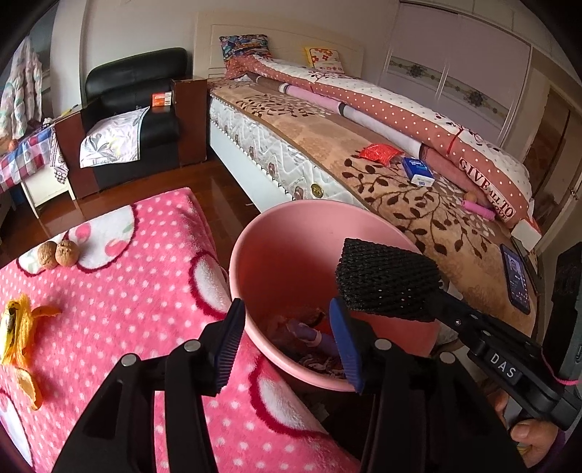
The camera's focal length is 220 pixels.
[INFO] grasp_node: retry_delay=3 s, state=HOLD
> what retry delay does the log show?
3 s
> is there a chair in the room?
Yes, there's a black one in the background.
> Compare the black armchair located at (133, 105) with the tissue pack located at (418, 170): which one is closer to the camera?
The tissue pack.
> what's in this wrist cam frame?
A gripper holds a dark, textured object over a round pink tub, with a polka-dot-covered table on the left and a bed and black armchair behind.
